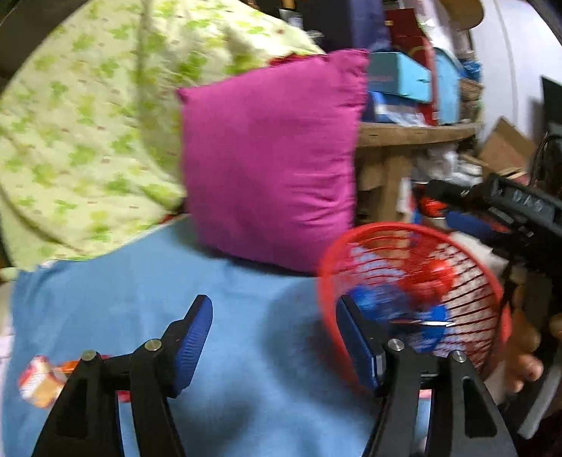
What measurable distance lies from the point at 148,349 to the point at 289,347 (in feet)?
0.88

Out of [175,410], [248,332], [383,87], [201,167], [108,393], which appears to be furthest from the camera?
[383,87]

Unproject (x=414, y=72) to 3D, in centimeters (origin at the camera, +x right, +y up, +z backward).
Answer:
(33.9, 39.6, -41.7)

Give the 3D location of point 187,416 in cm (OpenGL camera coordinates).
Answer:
(-11.5, -23.3, -20.3)

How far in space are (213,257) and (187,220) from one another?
0.27m

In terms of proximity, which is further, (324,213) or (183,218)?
(183,218)

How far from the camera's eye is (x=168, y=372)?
0.06 meters

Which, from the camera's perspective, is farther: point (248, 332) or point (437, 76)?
point (437, 76)

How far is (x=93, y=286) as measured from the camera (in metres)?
0.44

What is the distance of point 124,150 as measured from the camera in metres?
0.74

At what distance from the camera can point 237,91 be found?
12.76 inches

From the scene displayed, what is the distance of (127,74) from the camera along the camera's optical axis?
2.101 feet

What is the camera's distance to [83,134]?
622 mm

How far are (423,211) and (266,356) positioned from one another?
43.56 inches

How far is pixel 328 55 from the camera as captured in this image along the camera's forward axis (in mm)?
253

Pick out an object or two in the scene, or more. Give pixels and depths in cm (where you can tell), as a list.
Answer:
- blue sheet (151, 293): 40.4 cm
- magenta pillow (269, 156): 31.3 cm
- red basket (411, 282)
- green-patterned quilt (83, 130)
- small orange-and-white packet (41, 380)

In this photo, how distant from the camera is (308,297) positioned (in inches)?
14.76

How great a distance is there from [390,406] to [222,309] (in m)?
0.35
